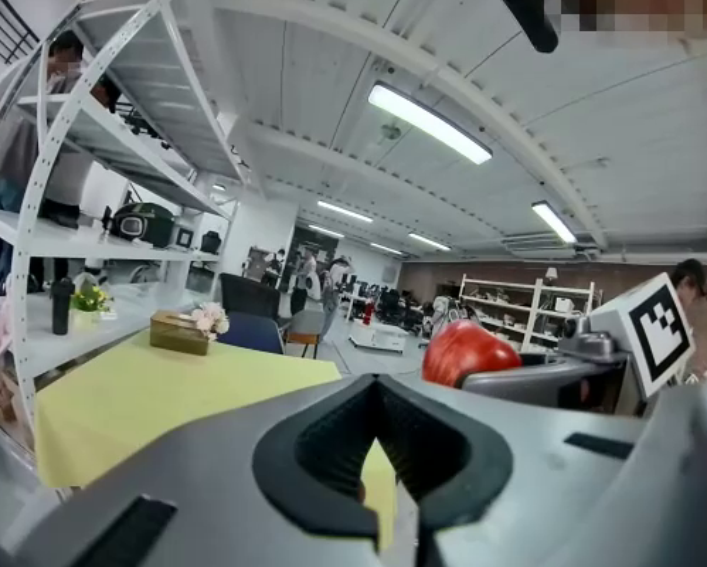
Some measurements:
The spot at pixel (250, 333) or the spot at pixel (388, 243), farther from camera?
the spot at pixel (388, 243)

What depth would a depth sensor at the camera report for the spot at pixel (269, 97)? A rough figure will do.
about 2.0 m

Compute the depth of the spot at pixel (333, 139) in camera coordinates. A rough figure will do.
about 2.6 m

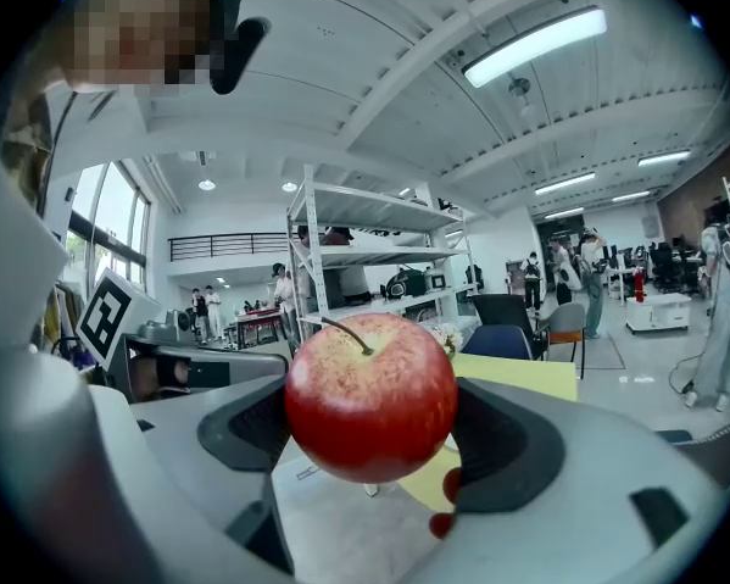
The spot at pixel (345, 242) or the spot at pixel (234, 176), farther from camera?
the spot at pixel (234, 176)

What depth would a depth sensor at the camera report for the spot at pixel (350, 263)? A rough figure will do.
about 1.8 m

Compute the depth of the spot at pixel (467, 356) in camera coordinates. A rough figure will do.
about 0.8 m

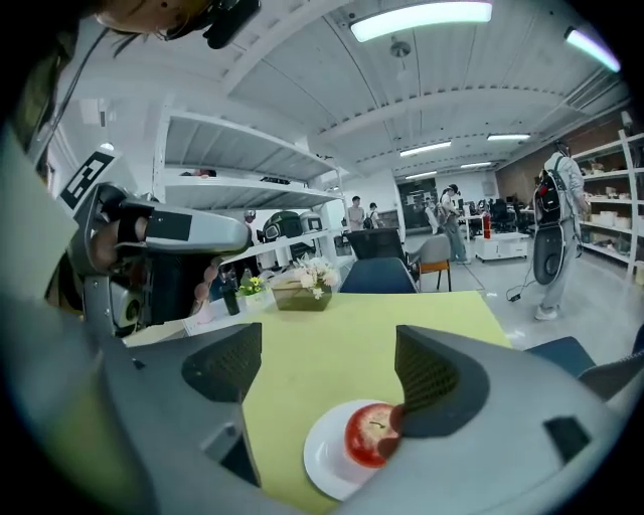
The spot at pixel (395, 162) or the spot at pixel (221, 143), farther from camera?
the spot at pixel (395, 162)

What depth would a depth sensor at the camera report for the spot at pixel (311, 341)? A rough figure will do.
about 0.4 m

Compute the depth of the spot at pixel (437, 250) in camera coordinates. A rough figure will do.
about 1.3 m

